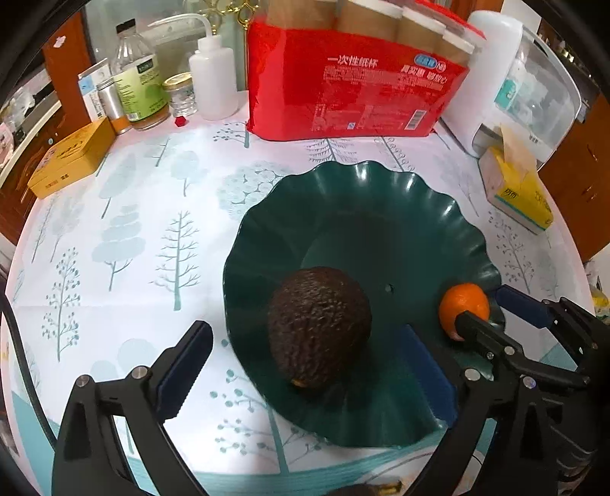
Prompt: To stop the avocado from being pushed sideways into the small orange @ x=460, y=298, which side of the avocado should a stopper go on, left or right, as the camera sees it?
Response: right

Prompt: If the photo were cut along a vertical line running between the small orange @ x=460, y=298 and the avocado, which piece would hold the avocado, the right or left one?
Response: left

